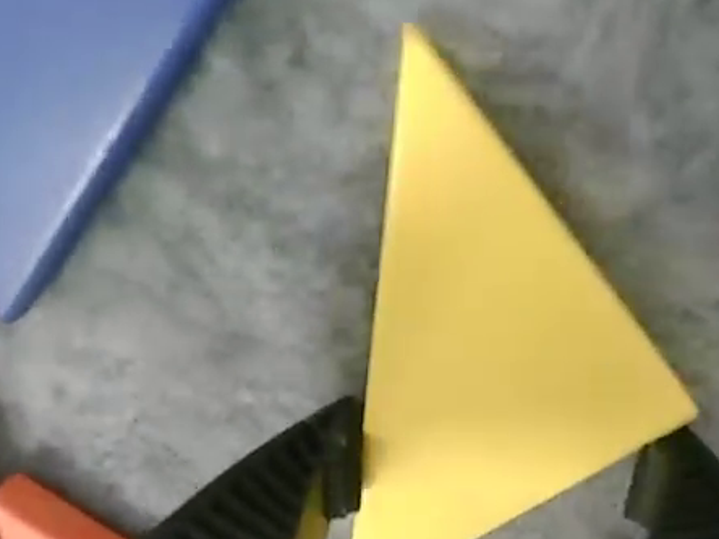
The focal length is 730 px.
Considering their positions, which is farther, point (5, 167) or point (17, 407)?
point (17, 407)

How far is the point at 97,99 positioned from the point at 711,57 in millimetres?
78

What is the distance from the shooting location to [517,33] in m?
0.09

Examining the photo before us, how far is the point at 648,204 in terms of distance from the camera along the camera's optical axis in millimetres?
101

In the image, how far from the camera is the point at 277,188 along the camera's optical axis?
0.10 metres

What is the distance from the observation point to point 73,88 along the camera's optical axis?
0.311 feet

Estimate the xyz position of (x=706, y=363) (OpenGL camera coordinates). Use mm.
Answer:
(53, -14, -110)

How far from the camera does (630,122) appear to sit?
9.7 centimetres

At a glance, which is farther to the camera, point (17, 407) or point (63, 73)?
point (17, 407)

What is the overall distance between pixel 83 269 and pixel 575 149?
7.4cm

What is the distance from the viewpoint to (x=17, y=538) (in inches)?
5.09

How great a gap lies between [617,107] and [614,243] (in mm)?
19

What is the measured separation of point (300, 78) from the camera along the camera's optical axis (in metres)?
0.10

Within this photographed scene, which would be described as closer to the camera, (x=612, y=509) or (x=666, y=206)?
(x=666, y=206)

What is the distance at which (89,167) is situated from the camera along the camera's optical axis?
99mm

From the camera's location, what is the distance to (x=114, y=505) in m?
0.13

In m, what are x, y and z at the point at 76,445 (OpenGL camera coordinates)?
(-0.049, -0.030, -0.129)

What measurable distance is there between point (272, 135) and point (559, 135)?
0.04 meters

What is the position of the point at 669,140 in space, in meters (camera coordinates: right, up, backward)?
(0.041, 0.017, -0.097)

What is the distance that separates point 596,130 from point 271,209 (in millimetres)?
46
